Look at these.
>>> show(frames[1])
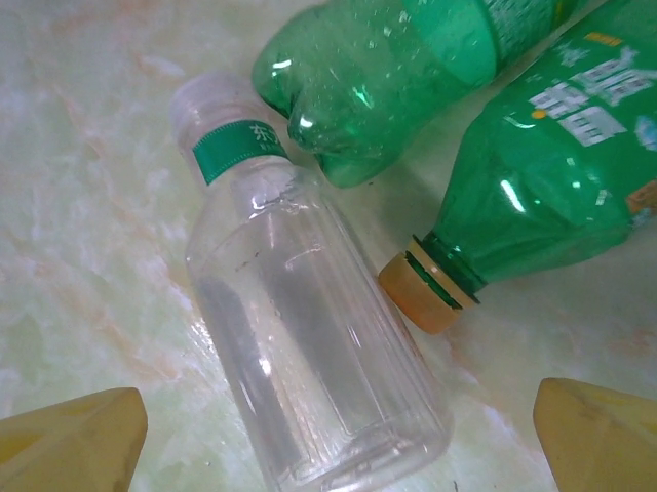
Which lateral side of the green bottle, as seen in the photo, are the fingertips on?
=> left
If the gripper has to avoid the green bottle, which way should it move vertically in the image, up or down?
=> down
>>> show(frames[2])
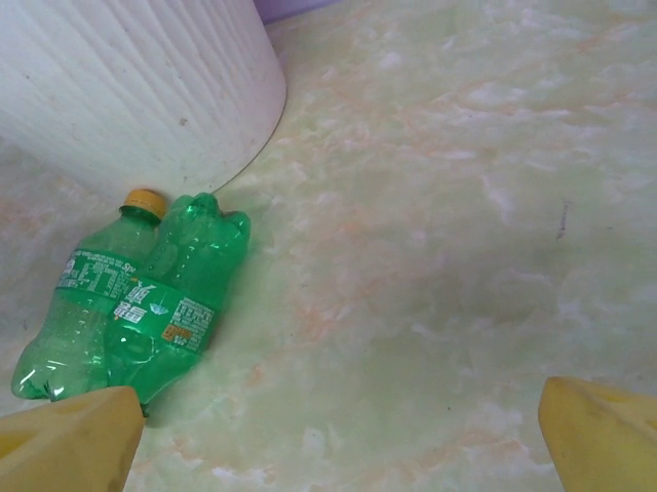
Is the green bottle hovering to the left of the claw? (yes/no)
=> yes
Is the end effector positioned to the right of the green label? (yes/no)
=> yes
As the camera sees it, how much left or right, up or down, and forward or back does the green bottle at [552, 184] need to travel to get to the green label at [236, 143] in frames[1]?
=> left: 95 millimeters, up: 22 millimeters, forward: 41 millimeters
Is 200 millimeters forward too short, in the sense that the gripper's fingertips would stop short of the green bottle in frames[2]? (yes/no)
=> no
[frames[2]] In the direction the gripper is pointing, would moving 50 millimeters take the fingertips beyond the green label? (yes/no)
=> no
